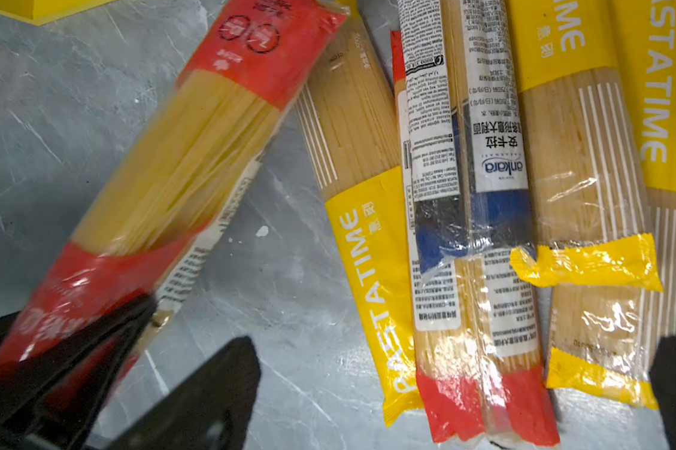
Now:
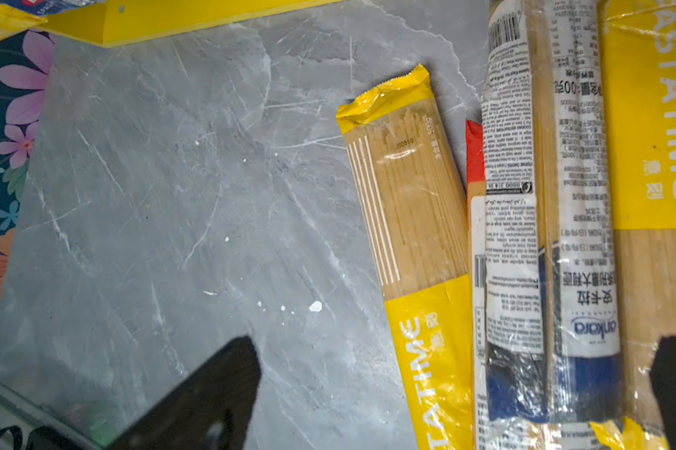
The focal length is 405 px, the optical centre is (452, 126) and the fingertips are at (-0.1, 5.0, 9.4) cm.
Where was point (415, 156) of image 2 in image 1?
[345, 68]
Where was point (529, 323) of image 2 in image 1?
[446, 171]
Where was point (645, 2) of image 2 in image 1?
out of view
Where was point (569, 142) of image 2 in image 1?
[472, 17]
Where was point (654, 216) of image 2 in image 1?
[548, 70]
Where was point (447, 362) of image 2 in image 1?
[384, 243]
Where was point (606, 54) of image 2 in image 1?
out of view
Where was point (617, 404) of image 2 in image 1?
[527, 232]
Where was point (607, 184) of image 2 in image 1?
[508, 51]
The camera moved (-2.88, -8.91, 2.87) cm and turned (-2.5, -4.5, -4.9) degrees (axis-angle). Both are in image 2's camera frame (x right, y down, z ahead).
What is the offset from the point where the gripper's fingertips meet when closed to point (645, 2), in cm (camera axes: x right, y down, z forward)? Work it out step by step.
In image 1: out of view, so can't triangulate
Estimated depth ≈ 26.3 cm
Right of the camera ≈ 12.5 cm
Down from the camera ≈ -7.6 cm
From the fingertips = (right, down, depth) − fingertips = (12.5, -7.6, 26.3) − (-0.1, 5.0, 9.4) = (12.6, -12.6, 16.9) cm
Would closing now pinch that exact spot? no
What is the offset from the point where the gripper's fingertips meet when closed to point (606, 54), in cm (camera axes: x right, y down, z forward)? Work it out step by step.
In image 1: out of view, so can't triangulate
Estimated depth ≈ 26.7 cm
Right of the camera ≈ 10.1 cm
Down from the camera ≈ -4.5 cm
From the fingertips = (right, down, depth) − fingertips = (10.1, -4.5, 26.7) − (-0.1, 5.0, 9.4) = (10.2, -9.5, 17.3) cm
Would closing now pinch that exact spot? no
